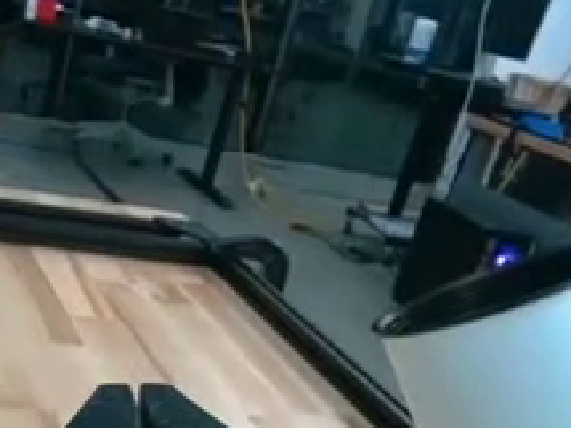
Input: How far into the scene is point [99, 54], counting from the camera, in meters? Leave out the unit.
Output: 4.81
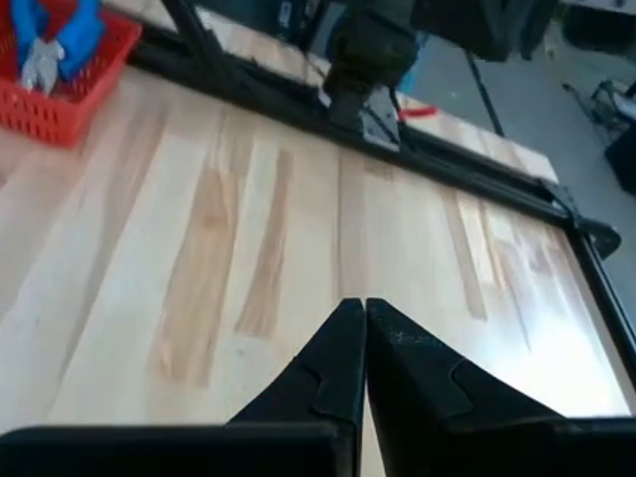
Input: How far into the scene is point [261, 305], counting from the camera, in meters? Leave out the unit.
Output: 0.39
